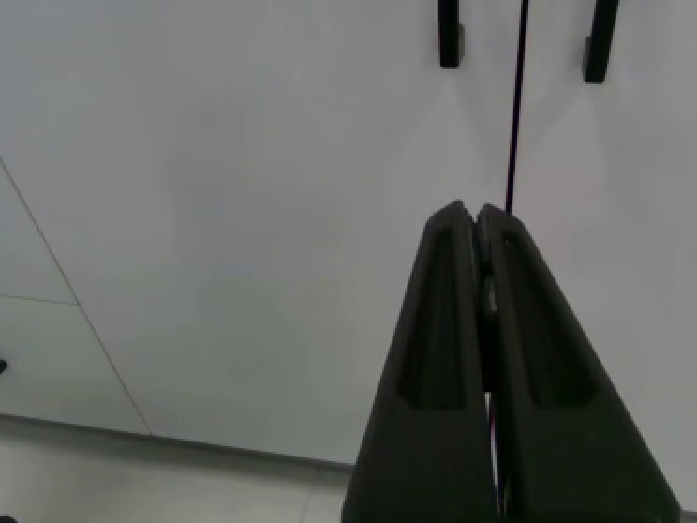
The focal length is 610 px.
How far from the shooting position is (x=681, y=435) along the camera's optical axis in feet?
1.67

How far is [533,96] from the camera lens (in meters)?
0.34

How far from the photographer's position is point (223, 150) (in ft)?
1.43

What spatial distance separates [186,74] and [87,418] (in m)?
0.49

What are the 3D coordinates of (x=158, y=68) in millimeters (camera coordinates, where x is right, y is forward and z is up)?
(-118, 405, 121)

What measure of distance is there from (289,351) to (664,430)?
1.105 ft

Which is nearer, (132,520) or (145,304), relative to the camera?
(145,304)

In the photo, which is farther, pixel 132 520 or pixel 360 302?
pixel 132 520

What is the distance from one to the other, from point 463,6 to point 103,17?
0.717 feet

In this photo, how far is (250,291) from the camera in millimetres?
525

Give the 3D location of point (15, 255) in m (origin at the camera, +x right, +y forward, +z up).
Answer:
(-0.283, 0.576, 0.005)

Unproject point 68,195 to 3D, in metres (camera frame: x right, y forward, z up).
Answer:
(-0.212, 0.506, 0.050)

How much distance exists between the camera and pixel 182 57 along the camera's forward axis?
394mm

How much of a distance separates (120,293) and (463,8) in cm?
39.2

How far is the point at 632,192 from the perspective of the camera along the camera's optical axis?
0.37 m

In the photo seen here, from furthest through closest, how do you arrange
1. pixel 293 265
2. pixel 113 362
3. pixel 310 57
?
pixel 113 362 > pixel 293 265 > pixel 310 57

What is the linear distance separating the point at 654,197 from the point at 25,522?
78.7 centimetres

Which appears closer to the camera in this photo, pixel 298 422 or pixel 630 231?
pixel 630 231

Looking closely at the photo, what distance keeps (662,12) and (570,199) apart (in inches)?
4.97

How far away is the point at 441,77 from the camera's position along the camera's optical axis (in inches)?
14.03

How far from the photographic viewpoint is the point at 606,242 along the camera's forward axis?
397 millimetres

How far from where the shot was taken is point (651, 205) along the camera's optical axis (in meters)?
0.37

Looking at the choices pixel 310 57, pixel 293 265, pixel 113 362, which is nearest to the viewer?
pixel 310 57
